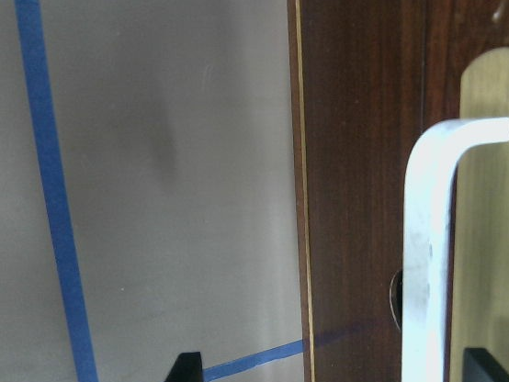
Next target the white handle seen at (x=427, y=261): what gripper-frame move gets the fingertips there?

Right: 2.7 cm / up: 4.5 cm / back: 2.9 cm

